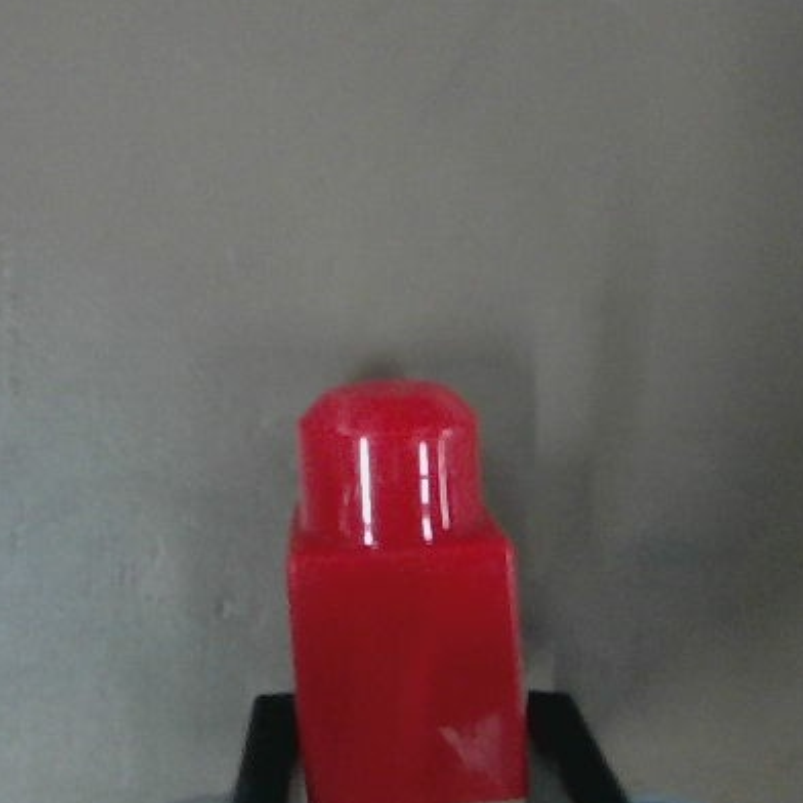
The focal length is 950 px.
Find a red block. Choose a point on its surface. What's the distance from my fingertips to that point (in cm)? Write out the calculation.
Where the fingertips would meet: pixel (412, 750), depth: about 16.0 cm
Red block: pixel (400, 560), depth: about 12.8 cm
Ahead = object depth - fingertip depth = 12.8 - 16.0 = -3.2 cm
Right of the fingertips: about -0.4 cm
Down from the fingertips: about -3.7 cm
Distance = sqrt(ahead^2 + right^2 + down^2) = sqrt((-3.2)^2 + (-0.4)^2 + (-3.7)^2) = 4.9 cm
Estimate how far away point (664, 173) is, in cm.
15.1
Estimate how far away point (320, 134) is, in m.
0.149
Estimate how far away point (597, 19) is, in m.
0.147
